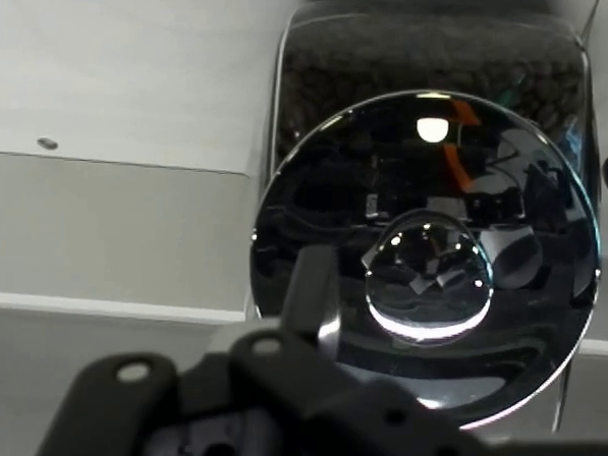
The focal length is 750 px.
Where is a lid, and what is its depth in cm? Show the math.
Location: (426, 183)
Endpoints: (278, 171), (588, 315)
Apparent size = sqrt((588 - 278)^2 + (315 - 171)^2) = 342 px
True size ≈ 12.3 cm
Depth = focal length * true size / apparent size = 750 * 12.3 / 342 = 27.0 cm
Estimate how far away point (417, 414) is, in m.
0.092
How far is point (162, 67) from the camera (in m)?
0.420
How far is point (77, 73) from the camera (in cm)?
42.9
